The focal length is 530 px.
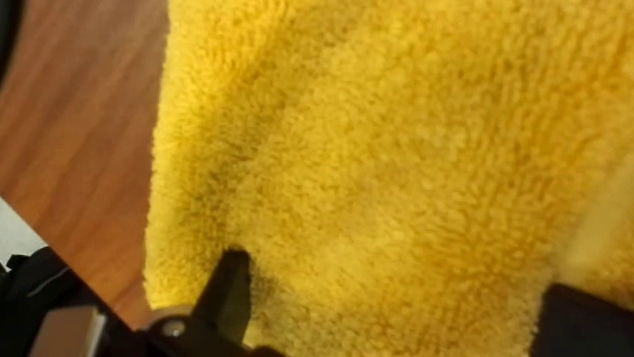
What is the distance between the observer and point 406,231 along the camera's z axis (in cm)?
13.5

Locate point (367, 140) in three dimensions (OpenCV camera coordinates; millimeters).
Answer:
(13, -9, 135)

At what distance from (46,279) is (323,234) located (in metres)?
0.82

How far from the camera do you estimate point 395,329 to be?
0.466ft

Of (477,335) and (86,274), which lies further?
(86,274)

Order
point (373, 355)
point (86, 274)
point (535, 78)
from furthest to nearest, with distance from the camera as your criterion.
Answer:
1. point (86, 274)
2. point (373, 355)
3. point (535, 78)

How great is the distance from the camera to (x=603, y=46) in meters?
0.12

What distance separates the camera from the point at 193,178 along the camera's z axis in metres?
0.15

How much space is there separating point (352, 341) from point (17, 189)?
11.8 centimetres

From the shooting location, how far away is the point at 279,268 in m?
0.15

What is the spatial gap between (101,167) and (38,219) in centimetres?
3.2

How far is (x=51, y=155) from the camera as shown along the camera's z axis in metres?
0.17

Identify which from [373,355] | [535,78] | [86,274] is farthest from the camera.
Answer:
[86,274]

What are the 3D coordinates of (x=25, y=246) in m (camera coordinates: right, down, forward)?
(-0.600, 0.140, 1.071)

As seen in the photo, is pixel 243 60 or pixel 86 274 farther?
pixel 86 274

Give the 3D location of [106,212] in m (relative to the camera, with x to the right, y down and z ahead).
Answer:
(-0.066, 0.011, 0.164)

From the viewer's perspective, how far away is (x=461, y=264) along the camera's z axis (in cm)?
13.4

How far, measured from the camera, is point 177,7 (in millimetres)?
137

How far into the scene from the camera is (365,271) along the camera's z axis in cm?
13.9

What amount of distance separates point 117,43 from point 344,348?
0.351 ft

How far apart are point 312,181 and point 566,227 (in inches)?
2.49

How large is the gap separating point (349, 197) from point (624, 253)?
0.07 m
